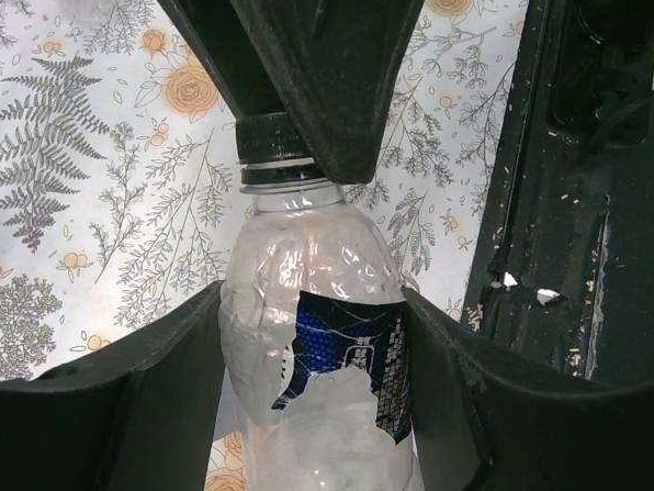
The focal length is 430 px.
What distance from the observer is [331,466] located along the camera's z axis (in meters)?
0.109

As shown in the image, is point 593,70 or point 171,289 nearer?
point 171,289

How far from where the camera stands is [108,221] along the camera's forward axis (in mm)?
303

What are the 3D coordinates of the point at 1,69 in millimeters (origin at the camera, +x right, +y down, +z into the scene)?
(-256, -138, 330)

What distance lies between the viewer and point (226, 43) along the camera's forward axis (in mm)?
112

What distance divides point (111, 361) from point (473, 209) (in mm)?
274

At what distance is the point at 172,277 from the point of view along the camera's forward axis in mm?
294

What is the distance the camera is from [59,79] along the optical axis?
1.078 ft

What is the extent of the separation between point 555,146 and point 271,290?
11.72 inches

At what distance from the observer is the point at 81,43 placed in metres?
0.336

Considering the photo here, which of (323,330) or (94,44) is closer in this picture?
(323,330)

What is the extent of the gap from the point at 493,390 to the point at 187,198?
0.901 feet

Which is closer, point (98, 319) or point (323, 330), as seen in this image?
point (323, 330)

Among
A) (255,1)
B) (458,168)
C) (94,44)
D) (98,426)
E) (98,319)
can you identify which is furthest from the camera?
(94,44)

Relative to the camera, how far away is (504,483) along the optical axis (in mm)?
69

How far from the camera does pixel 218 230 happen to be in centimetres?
30.2

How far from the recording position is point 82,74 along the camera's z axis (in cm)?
33.0

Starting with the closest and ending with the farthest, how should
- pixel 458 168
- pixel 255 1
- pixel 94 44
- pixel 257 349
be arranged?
pixel 255 1 → pixel 257 349 → pixel 458 168 → pixel 94 44

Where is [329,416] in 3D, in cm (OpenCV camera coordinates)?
(0.1, 4.3, 10.7)

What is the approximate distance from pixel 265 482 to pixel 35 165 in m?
0.305

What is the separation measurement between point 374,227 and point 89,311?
24.6 centimetres

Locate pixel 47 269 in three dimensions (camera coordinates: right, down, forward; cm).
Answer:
(-19.5, 1.7, 29.4)

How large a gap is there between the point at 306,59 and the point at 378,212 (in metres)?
0.216
